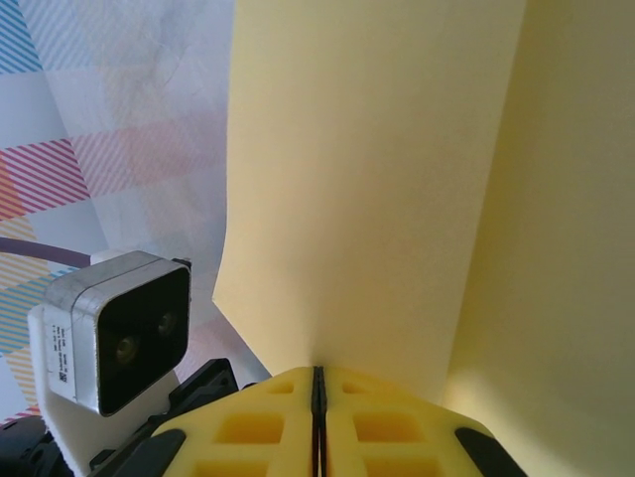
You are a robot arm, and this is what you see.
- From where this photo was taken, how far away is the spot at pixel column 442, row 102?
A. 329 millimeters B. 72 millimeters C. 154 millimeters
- B.
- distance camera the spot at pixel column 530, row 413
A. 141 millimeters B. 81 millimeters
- B.
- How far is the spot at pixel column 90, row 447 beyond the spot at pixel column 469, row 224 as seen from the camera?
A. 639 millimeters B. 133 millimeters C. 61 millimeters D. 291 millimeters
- C.
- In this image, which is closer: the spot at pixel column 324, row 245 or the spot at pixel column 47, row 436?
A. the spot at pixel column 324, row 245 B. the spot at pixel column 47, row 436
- A.
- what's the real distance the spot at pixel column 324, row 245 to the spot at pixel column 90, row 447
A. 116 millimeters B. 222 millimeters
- A.
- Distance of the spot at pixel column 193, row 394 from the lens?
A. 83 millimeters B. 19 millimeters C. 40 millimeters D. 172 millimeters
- D.
